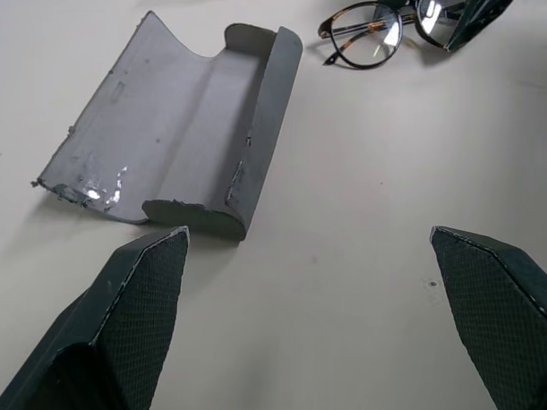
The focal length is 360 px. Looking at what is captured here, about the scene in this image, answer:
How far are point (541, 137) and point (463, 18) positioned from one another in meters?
0.102

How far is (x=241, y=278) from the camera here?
191 millimetres

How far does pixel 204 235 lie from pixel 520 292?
0.546 feet

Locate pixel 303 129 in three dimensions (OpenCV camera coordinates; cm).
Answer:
(2.0, -5.1, 24.1)

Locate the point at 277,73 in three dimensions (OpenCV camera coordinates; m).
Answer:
(0.003, -0.086, 0.233)

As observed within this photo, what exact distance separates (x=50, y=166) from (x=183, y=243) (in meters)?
0.147

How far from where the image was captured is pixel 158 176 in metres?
0.230

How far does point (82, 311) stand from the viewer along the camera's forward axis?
6.1 cm

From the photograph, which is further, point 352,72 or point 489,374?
point 352,72

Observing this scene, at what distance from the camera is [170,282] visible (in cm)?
8.8

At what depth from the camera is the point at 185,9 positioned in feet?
1.072

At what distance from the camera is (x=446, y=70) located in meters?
0.260

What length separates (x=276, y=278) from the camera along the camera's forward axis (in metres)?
0.189

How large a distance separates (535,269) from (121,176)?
22.0cm

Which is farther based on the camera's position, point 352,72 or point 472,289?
point 352,72

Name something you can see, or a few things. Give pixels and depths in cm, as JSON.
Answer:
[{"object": "case", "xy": [189, 126], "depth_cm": 25.3}]

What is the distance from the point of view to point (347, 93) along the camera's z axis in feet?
0.834

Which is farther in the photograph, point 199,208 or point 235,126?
point 235,126
